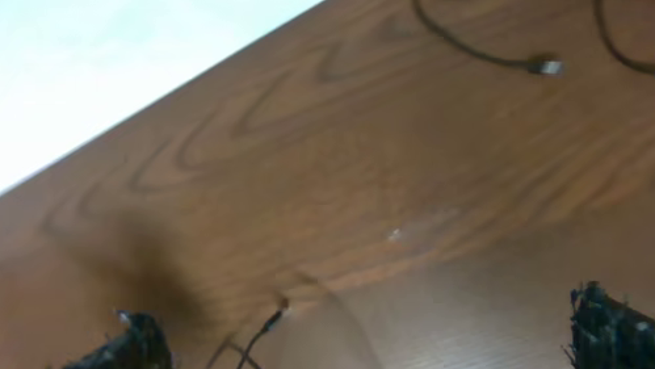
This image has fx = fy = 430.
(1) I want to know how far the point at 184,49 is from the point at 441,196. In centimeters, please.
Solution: roughly 37.3 cm
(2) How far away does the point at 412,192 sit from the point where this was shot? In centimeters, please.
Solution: roughly 47.1 cm
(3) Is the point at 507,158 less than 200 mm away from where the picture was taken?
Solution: no
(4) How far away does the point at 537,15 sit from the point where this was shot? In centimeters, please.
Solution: roughly 43.2 cm
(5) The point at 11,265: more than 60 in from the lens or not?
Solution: no
